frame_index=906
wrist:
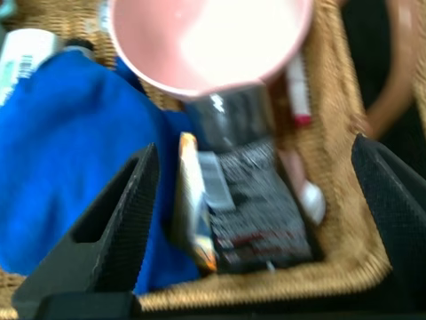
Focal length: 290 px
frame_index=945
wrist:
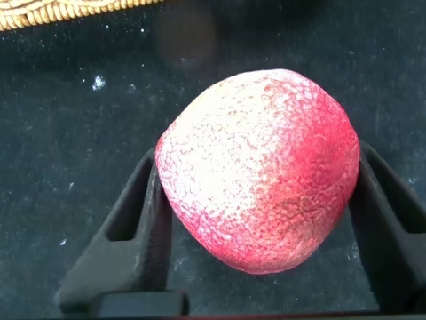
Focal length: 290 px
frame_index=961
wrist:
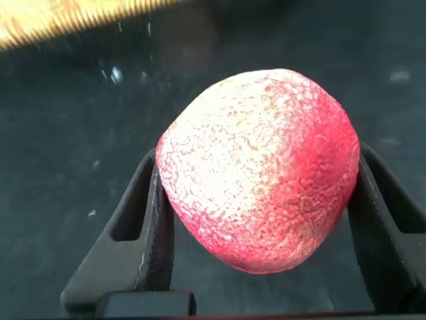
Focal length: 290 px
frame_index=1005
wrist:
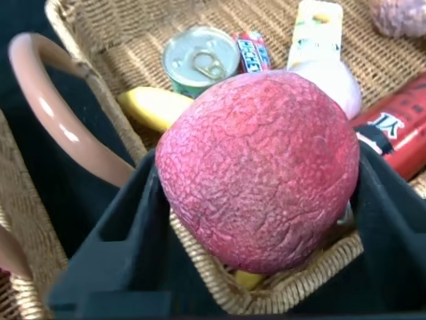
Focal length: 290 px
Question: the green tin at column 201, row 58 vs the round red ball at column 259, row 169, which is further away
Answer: The green tin is deeper.

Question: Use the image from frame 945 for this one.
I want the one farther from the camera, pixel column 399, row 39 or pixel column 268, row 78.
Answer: That would be pixel column 399, row 39.

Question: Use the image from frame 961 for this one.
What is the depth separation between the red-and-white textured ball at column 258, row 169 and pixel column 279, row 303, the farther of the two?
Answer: Roughly 9.8 cm farther from the camera.

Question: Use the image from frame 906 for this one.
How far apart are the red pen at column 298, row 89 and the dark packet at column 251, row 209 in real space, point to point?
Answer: 13.0 cm or so.

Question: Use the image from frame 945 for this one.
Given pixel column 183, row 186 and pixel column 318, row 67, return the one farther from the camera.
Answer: Pixel column 318, row 67 is further.

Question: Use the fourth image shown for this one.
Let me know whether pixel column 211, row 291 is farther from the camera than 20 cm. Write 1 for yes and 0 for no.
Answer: 0

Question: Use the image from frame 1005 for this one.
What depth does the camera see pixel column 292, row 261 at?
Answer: About 8.6 cm.

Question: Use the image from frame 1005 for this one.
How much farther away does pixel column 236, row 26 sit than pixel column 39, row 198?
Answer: I'd say 5.8 cm.

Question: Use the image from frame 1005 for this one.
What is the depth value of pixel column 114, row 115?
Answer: Depth: 19.0 cm.

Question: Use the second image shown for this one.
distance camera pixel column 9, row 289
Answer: The camera is 15.0 cm from pixel column 9, row 289.

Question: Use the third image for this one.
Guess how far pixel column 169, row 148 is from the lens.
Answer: That's 9.5 cm.

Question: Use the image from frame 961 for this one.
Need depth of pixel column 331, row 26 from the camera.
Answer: It's about 15.4 cm away.

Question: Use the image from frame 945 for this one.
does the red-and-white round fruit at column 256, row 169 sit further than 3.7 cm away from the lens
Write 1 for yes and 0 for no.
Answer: 1

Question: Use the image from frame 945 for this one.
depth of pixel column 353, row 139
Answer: Depth: 9.1 cm.

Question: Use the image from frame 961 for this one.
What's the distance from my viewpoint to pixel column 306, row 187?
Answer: 8.2 cm.

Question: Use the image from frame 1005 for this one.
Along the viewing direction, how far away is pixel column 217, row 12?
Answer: Approximately 30.7 cm.

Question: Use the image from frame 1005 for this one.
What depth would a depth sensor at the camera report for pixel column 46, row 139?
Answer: The depth is 26.5 cm.

